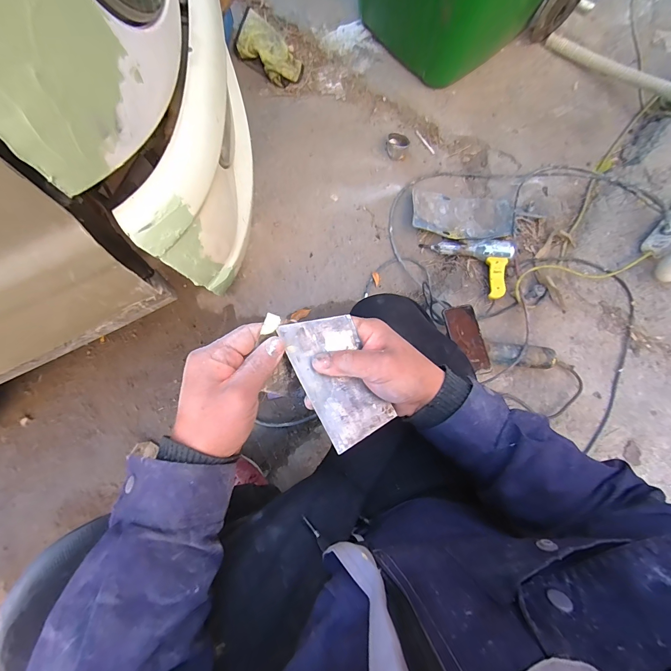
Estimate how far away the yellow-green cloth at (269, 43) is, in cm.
104.5
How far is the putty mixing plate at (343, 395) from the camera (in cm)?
32.5
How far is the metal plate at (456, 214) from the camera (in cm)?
93.1
